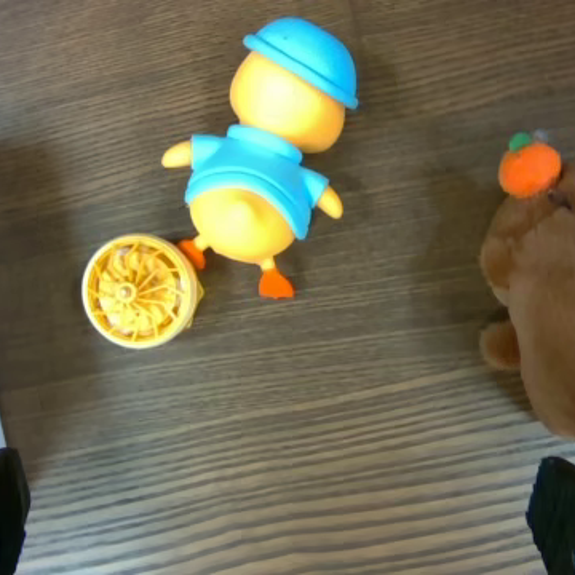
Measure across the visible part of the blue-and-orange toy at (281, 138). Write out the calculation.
Actual size ≈ 11.7 cm
Edges: (202, 267), (340, 42)
Size in the image = sqrt((340 - 202)^2 + (267 - 42)^2) = 264 px
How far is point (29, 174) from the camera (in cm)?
25.8
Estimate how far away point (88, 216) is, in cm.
25.6
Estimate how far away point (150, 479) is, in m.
0.255
